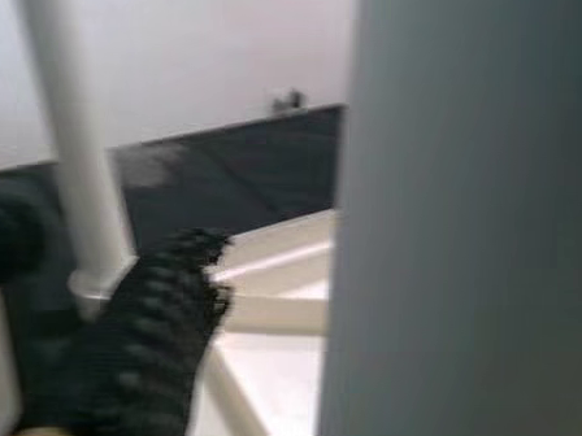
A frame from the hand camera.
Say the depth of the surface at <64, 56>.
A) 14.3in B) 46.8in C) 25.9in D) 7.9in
A) 14.3in
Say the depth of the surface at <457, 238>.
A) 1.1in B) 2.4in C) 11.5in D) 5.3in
B) 2.4in
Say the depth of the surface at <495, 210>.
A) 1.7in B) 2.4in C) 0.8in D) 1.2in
B) 2.4in
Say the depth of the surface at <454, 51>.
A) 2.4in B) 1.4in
A) 2.4in
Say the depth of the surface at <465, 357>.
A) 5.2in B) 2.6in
B) 2.6in
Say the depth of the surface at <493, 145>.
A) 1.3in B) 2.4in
B) 2.4in
